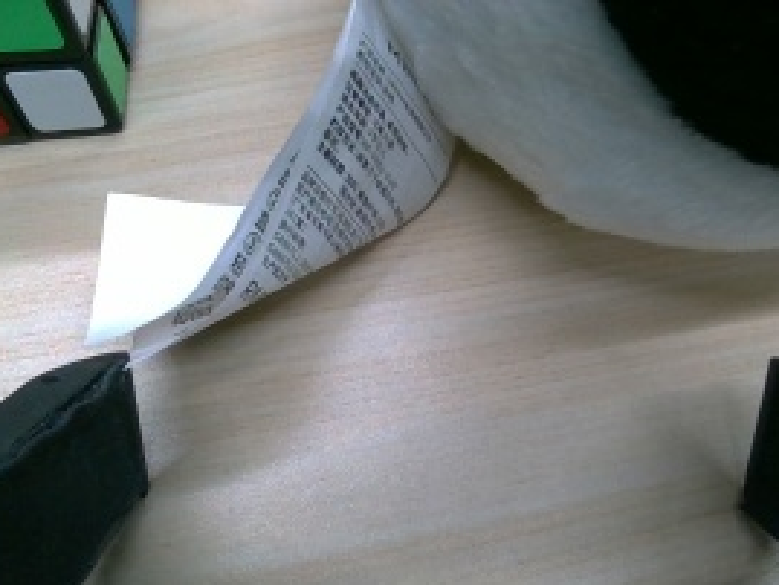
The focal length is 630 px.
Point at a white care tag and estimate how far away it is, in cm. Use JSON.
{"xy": [354, 178], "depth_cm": 10.1}
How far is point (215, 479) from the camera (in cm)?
9.7
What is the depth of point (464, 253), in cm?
11.7
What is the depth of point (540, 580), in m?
0.090
